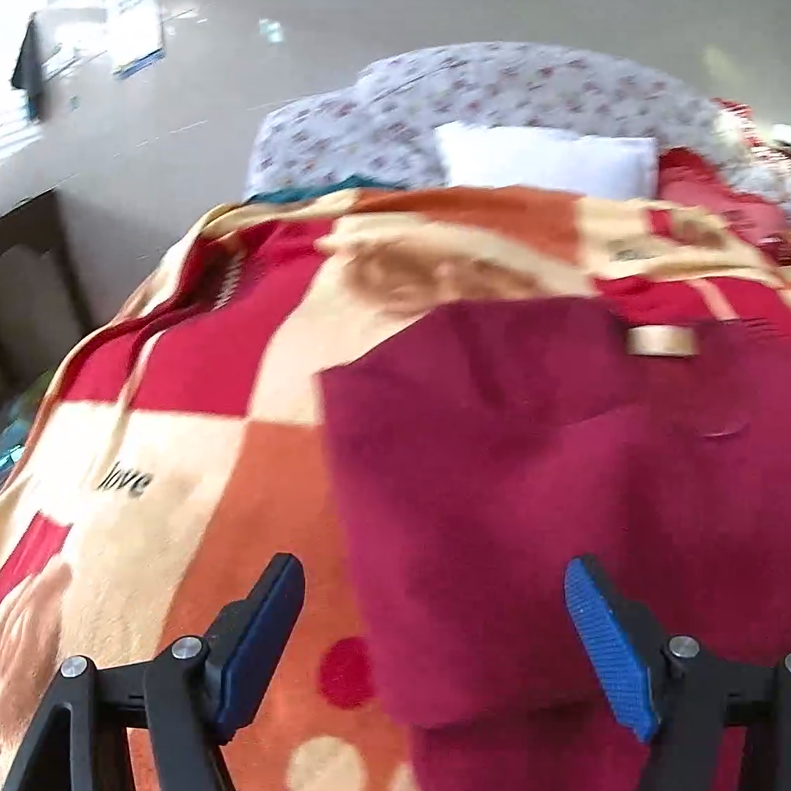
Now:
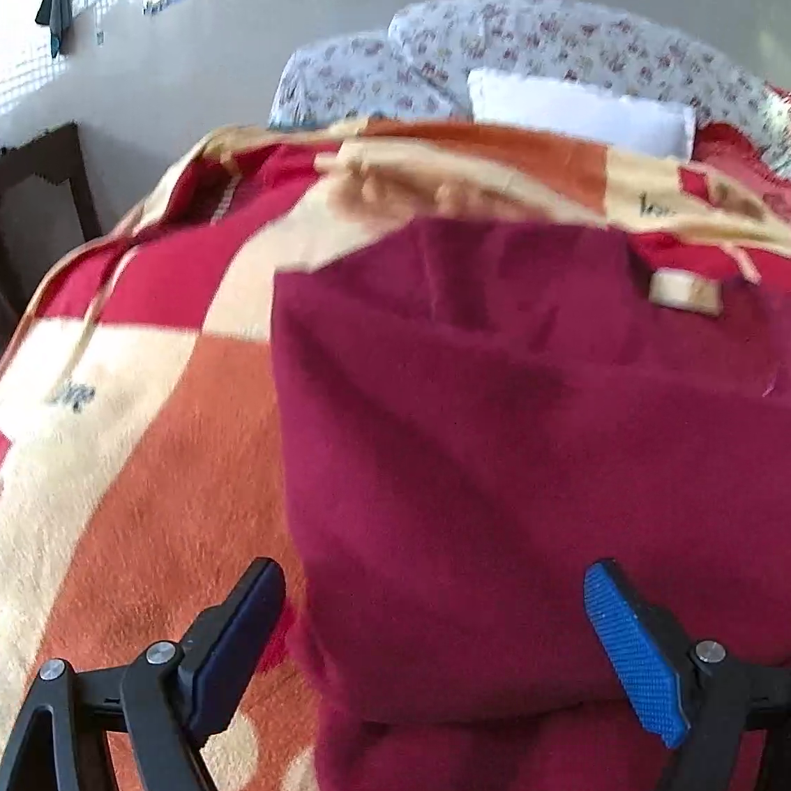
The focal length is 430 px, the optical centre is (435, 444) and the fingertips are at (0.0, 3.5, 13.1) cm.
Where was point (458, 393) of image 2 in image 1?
[484, 458]
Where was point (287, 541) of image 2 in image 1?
[360, 598]
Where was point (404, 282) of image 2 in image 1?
[429, 367]
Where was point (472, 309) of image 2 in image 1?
[489, 385]
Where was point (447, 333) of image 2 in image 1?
[472, 408]
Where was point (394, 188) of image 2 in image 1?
[397, 269]
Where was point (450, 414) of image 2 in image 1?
[483, 475]
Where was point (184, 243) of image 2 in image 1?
[210, 330]
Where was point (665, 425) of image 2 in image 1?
[651, 460]
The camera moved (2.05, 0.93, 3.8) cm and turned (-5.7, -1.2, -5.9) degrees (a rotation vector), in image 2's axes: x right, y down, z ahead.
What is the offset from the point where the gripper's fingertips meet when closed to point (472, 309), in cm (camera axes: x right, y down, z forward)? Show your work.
Same point in image 1: (489, 385)
Lens distortion: too large to triangulate
Depth ≈ 16.8 cm
Right of the camera ≈ 1.5 cm
Down from the camera ≈ -5.5 cm
Offset = (right, down, depth) - fingertips = (1.5, -5.5, 16.8) - (0.0, 3.5, 13.1) = (1.5, -9.0, 3.7) cm
Would the fingertips close on that exact spot? no
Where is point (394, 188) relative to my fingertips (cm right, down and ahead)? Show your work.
Same point in image 1: (397, 269)
Lens distortion: too large to triangulate
Depth ≈ 26.3 cm
Right of the camera ≈ -2.9 cm
Down from the camera ≈ -18.0 cm
Offset = (right, down, depth) - fingertips = (-2.9, -18.0, 26.3) - (0.0, 3.5, 13.1) = (-2.9, -21.5, 13.2) cm
Would the fingertips close on that exact spot? no
